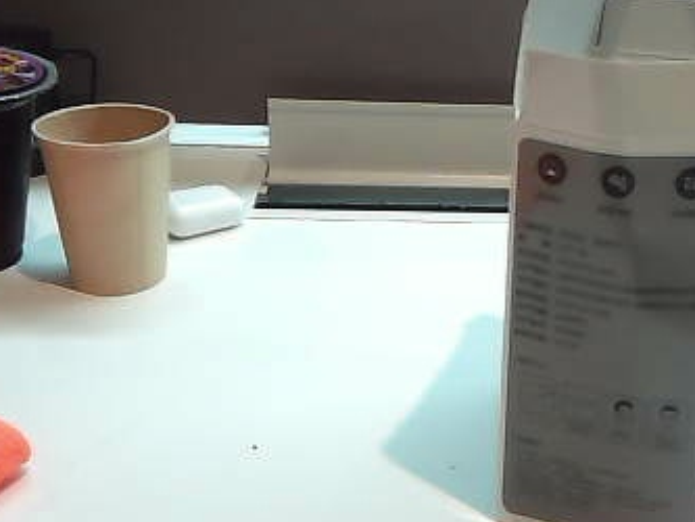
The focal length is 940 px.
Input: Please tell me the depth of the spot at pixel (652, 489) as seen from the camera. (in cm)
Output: Roughly 34.1cm
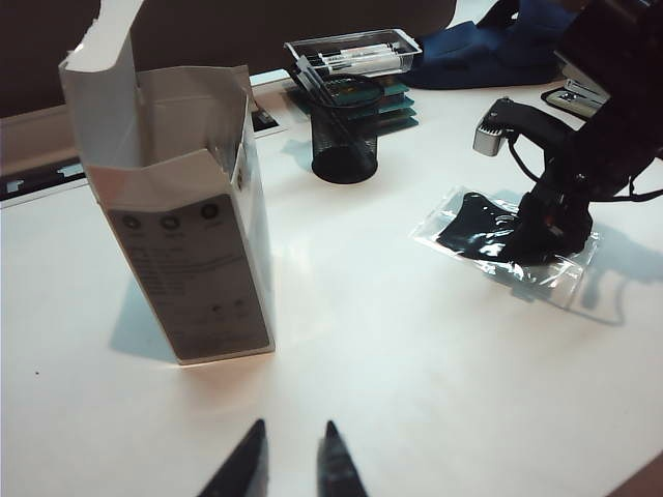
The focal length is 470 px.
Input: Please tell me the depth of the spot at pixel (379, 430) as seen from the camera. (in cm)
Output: Roughly 34.1cm
